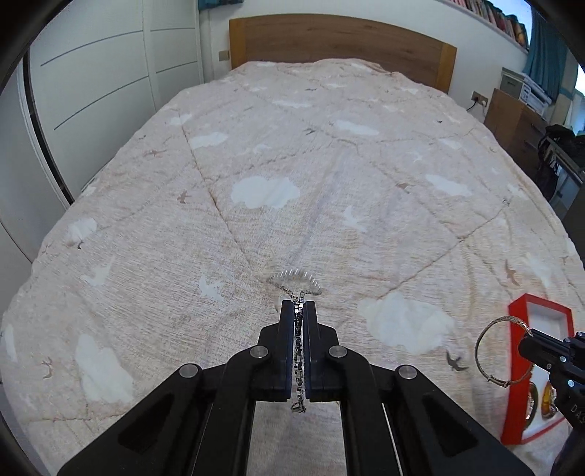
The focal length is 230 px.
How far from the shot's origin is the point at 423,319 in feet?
0.69

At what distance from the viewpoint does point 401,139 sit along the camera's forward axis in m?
0.50

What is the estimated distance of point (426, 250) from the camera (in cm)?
26.7

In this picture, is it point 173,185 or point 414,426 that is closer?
point 414,426

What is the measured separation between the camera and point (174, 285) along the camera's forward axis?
220 mm

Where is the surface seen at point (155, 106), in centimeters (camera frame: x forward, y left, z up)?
(86.9, 78.2, 79.1)

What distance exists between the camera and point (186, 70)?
3.374ft

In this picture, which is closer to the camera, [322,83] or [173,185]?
[173,185]

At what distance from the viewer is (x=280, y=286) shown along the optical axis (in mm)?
233

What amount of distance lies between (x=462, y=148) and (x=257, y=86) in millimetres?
808

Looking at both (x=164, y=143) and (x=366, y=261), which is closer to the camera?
(x=366, y=261)

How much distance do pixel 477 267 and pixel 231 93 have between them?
2.980ft

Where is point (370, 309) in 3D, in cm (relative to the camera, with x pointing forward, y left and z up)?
(21.7, -7.4, -6.0)

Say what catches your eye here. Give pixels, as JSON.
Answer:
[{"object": "bangle", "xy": [491, 351]}, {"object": "silver chain bracelet", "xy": [297, 283]}]

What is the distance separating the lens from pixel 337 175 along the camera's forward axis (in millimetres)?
356

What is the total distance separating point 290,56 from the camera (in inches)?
42.61

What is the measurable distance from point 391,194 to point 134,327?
398 millimetres

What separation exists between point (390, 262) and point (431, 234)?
97 millimetres
